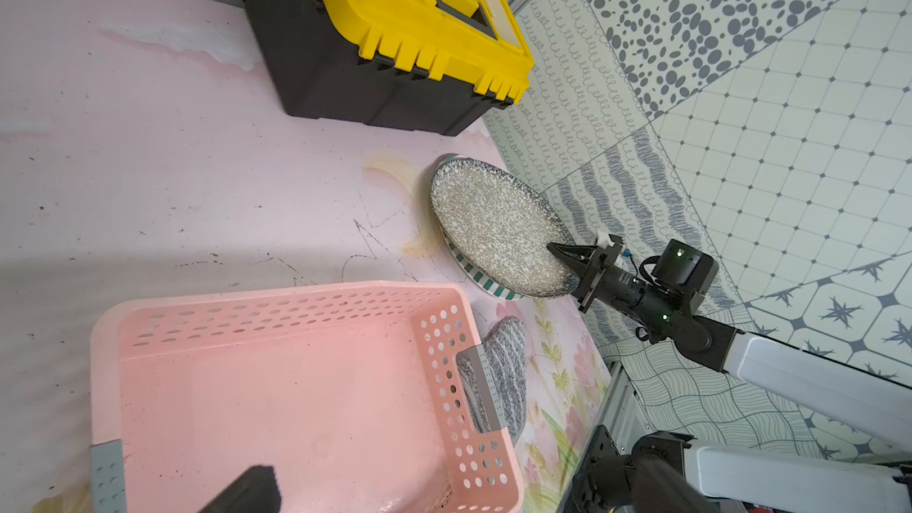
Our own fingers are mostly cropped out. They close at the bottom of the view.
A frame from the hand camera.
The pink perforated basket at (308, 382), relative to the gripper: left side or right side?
Confirmed: left.
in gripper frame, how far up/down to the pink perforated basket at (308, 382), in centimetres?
Shift 14.2 cm down.
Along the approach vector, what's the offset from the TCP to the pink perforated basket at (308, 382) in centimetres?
Around 19.3 cm to go.
